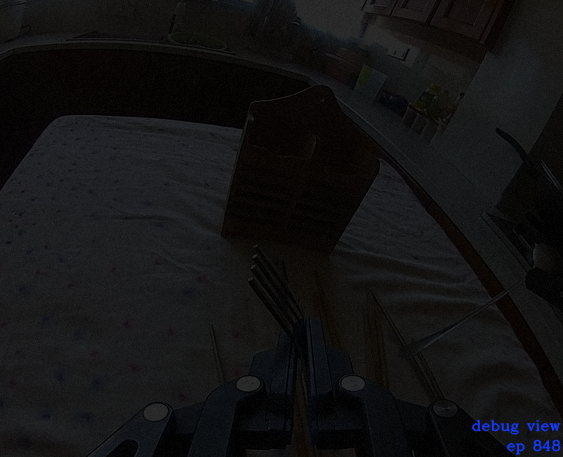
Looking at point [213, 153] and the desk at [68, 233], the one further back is point [213, 153].
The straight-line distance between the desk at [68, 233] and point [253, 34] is 156 centimetres.
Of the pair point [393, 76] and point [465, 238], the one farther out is point [393, 76].
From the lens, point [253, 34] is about 140 centimetres away.
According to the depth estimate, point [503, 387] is 28 centimetres from the camera.
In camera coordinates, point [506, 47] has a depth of 67 centimetres.
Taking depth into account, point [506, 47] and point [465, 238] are 77 centimetres apart.
